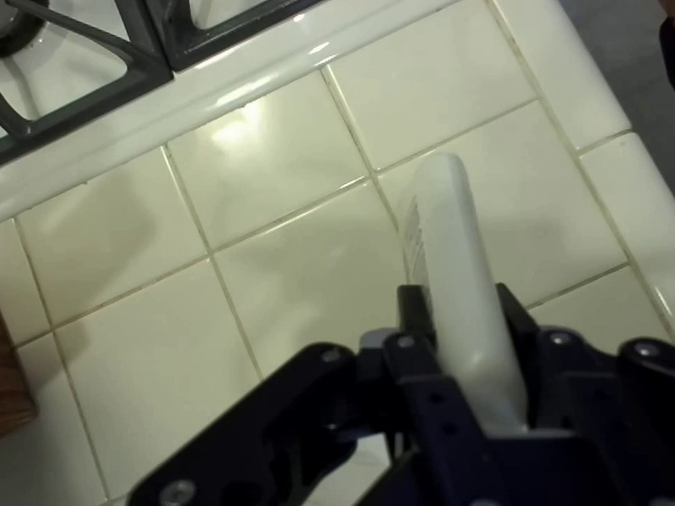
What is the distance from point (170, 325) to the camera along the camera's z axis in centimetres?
32.7

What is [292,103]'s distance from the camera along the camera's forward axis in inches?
13.27

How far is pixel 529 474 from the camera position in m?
0.085

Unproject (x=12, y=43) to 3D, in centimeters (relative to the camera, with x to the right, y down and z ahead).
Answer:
(-24.6, -16.0, 40.6)

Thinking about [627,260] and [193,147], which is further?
[193,147]

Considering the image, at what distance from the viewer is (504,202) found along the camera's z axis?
301mm

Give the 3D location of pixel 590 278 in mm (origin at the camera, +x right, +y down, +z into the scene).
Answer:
(143, 14, 285)

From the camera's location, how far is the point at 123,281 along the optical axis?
1.107ft

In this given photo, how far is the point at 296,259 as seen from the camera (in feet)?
1.045

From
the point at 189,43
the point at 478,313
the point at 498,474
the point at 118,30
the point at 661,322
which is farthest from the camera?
the point at 118,30

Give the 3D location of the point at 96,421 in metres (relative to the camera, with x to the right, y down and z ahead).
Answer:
(-0.148, 0.104, 0.326)

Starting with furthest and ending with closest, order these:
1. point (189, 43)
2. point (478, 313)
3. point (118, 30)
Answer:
point (118, 30)
point (189, 43)
point (478, 313)

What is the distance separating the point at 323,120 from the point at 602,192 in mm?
173

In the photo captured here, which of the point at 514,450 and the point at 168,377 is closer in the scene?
the point at 514,450

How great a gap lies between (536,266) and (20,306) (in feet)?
1.075

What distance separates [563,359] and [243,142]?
26.8 centimetres

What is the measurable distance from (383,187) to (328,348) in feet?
0.681

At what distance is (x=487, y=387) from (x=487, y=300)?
26mm

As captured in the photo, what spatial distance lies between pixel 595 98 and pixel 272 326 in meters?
0.237

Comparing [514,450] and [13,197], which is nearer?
[514,450]

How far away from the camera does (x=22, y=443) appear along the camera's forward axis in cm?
33.2

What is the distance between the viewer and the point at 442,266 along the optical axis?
0.501ft

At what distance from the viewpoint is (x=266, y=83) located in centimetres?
34.7
